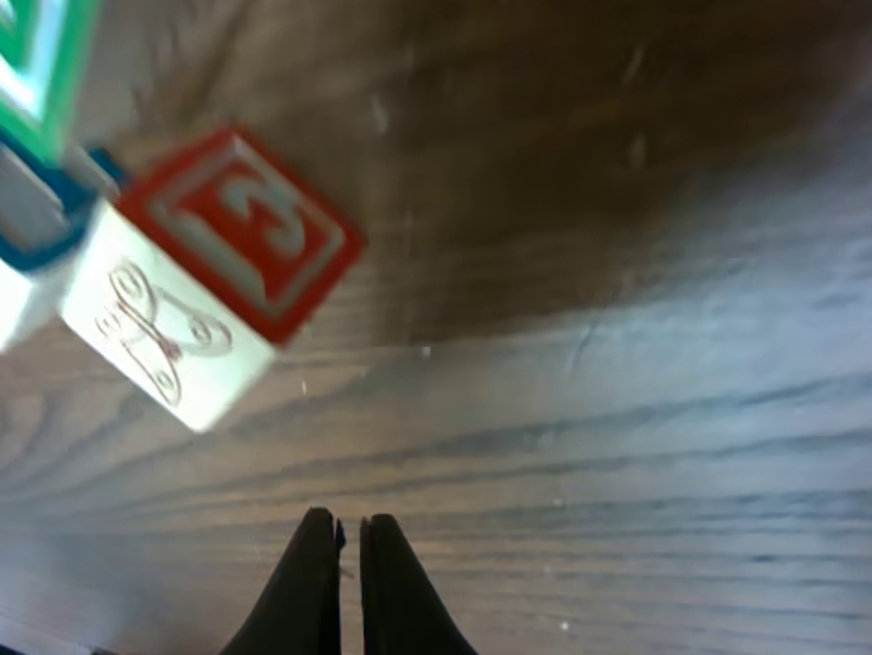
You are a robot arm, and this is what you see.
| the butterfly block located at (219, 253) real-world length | 4.0 centimeters. |
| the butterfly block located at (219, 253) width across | 2.8 centimeters. |
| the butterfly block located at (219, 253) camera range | 8.1 centimeters. |
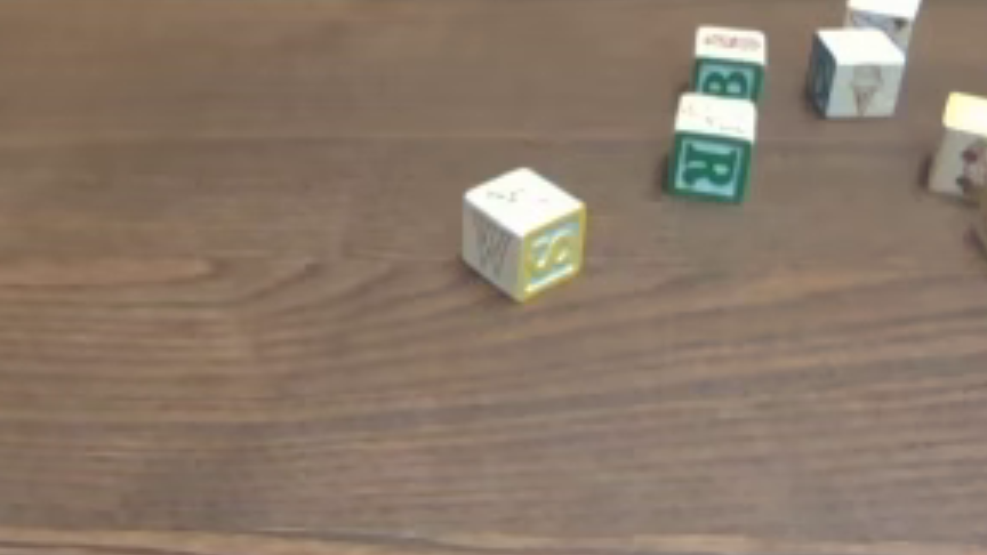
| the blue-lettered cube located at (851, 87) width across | 3.8 centimeters. |
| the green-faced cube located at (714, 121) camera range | 42.7 centimeters. |
